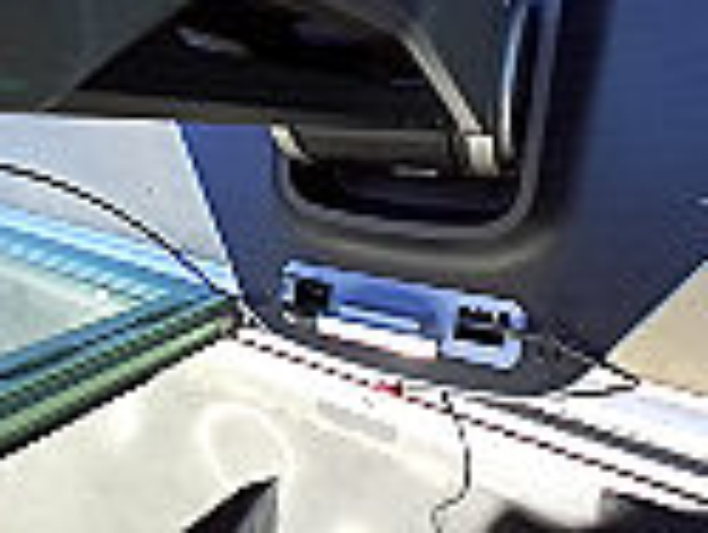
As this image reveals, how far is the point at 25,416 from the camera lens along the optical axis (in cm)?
68.2

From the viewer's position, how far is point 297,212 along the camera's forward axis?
468 millimetres

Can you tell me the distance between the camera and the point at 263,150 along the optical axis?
476 mm

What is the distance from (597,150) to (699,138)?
0.060 m

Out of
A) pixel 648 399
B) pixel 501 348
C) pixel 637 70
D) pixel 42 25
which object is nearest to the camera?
pixel 42 25

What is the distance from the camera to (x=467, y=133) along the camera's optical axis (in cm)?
30.7

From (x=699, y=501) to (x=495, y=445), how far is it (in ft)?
0.867

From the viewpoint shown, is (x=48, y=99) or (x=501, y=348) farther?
(x=501, y=348)

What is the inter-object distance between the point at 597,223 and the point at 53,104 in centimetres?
33.8

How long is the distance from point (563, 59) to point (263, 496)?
0.341m

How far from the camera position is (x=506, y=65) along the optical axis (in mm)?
302

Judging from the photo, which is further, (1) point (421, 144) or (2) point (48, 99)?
(1) point (421, 144)

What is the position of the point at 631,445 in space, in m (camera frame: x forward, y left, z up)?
(0.668, -0.367, -0.237)

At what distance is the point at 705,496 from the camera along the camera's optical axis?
61.9 centimetres

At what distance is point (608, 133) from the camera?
34.4 cm

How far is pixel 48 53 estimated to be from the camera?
0.108m

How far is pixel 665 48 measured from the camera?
0.324 meters

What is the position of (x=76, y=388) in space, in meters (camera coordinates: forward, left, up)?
(0.756, 0.403, -0.178)

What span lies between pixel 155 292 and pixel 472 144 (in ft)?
2.672

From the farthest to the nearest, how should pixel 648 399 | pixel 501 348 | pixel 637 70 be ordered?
1. pixel 648 399
2. pixel 501 348
3. pixel 637 70

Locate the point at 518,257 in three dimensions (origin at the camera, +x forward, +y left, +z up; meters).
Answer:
(0.386, -0.125, 0.007)

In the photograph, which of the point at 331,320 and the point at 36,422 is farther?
the point at 36,422
